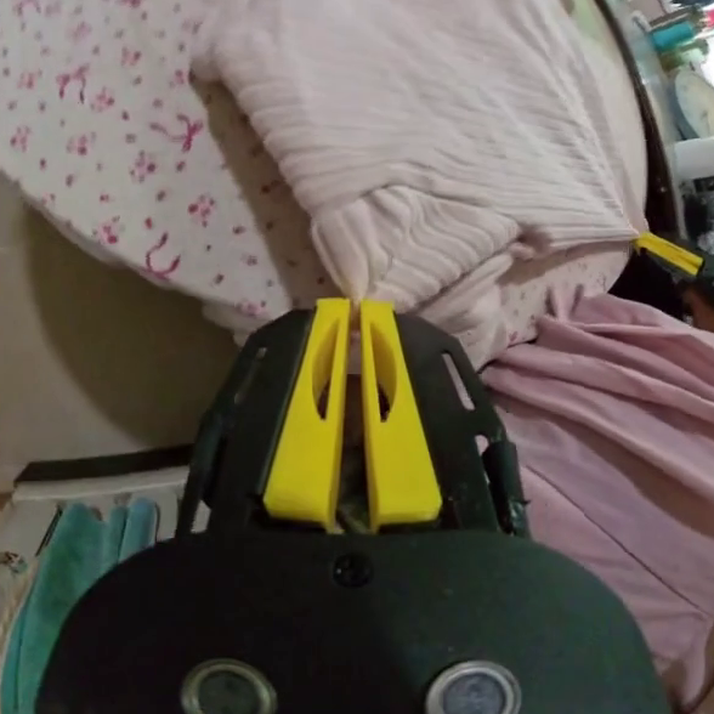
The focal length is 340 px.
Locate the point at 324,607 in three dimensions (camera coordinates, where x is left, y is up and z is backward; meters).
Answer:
(0.005, -0.040, -0.047)

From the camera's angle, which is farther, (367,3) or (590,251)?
(590,251)

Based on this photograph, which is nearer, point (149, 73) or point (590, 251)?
point (149, 73)

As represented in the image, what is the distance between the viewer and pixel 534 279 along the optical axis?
0.35 meters

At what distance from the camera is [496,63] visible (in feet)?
0.94

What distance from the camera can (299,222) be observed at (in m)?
0.23

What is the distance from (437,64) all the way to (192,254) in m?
0.29

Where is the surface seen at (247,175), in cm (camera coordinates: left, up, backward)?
(7.9, 12.6, -21.1)

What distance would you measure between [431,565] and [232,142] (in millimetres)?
260

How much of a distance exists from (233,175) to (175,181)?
0.136 feet

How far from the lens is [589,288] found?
1.374 ft

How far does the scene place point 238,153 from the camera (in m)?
0.21

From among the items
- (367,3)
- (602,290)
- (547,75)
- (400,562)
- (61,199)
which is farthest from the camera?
(602,290)

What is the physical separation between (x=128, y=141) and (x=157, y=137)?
21 mm

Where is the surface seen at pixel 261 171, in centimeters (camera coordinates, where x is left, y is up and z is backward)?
(6.9, 13.1, -21.5)

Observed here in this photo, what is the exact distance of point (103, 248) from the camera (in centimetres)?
17.9

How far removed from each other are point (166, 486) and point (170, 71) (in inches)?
29.21

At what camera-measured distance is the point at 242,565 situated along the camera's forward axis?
5.2 centimetres

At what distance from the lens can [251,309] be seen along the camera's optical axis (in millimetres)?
229

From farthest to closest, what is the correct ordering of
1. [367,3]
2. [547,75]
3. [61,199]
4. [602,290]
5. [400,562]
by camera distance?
[602,290]
[547,75]
[367,3]
[61,199]
[400,562]

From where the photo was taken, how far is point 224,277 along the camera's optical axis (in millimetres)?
217

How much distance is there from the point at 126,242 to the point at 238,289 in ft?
0.27

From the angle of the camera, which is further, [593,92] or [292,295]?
[593,92]
